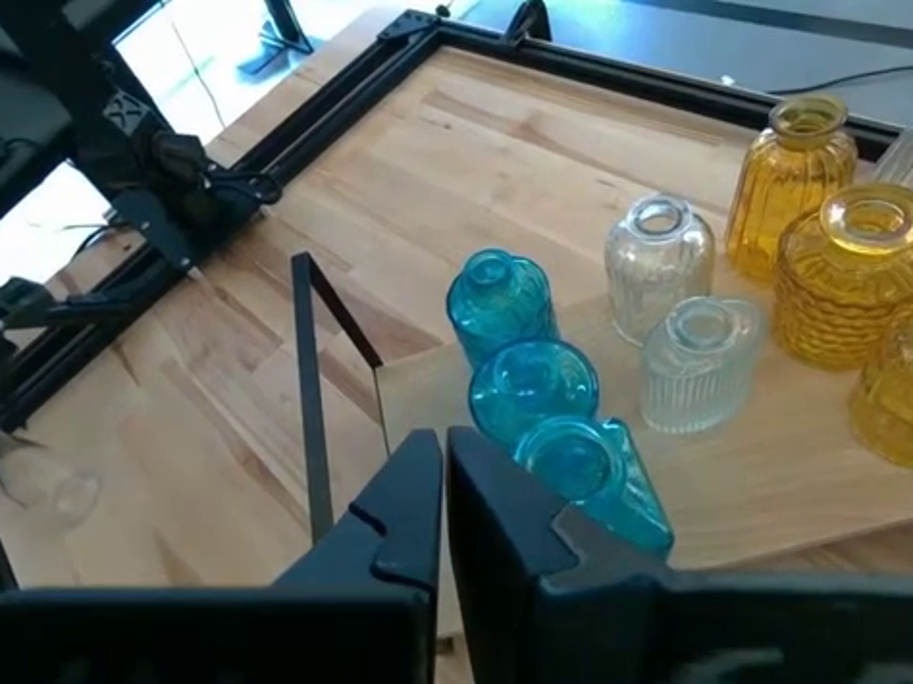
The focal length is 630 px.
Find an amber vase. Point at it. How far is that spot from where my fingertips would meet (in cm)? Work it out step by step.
Where the fingertips would meet: pixel (440, 454), depth ≈ 10.9 cm
Amber vase: pixel (798, 166), depth ≈ 34.2 cm
Forward = object depth − fingertip depth = 34.2 − 10.9 = 23.3 cm
Right of the fingertips ≈ 22.0 cm
Down from the fingertips ≈ -11.8 cm
Straight-line distance = √(forward² + right² + down²) = √(23.3² + 22.0² + (-11.8)²) = 34.1 cm
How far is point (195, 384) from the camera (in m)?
0.604
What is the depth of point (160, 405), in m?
0.604
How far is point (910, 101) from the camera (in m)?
1.497
